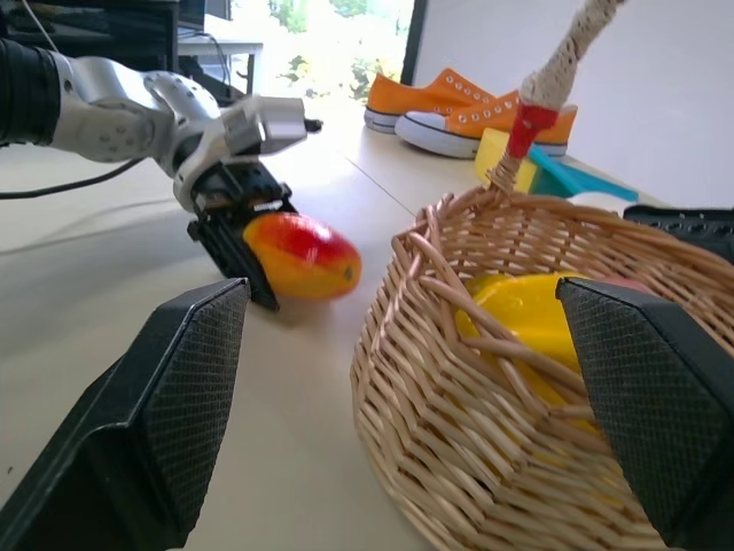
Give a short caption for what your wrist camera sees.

Two robot grippers, a basket and orange sneakers

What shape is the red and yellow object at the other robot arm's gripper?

It is a rounded oval, a bit like an egg.

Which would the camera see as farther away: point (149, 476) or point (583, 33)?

point (583, 33)

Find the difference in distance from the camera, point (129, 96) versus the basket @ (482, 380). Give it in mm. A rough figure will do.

148

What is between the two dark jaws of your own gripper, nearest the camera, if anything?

The rim of a wicker basket

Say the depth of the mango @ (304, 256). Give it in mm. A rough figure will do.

284

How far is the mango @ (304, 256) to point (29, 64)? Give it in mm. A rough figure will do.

197

